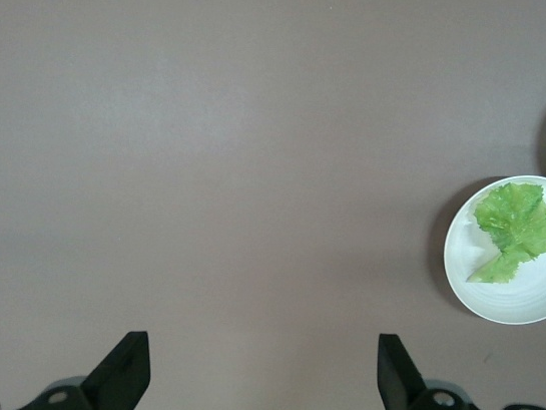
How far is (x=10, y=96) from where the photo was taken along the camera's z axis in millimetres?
600

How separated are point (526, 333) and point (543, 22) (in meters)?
0.47

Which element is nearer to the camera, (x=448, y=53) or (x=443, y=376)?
(x=448, y=53)

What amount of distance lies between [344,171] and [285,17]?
0.786 feet

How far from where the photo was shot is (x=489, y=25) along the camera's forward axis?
543 millimetres

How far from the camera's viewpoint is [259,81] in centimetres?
57.4

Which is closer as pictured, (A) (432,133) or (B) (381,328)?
(A) (432,133)

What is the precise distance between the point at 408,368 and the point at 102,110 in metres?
0.59

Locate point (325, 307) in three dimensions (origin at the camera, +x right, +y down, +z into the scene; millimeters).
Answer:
(83, 163, 614)

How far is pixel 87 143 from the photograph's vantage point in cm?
60.3

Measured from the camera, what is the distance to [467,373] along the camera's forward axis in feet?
2.01

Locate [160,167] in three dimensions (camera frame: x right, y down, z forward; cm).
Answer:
(-17.1, -5.7, 60.0)

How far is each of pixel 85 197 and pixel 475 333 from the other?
65.3cm

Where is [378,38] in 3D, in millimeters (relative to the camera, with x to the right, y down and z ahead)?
(152, -241, 556)

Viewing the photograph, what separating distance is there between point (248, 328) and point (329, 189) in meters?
0.26

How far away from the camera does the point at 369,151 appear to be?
0.58 metres

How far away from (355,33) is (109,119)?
386 millimetres

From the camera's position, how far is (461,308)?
601 mm

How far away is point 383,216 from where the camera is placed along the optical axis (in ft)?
1.93

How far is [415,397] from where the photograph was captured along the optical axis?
0.359 feet
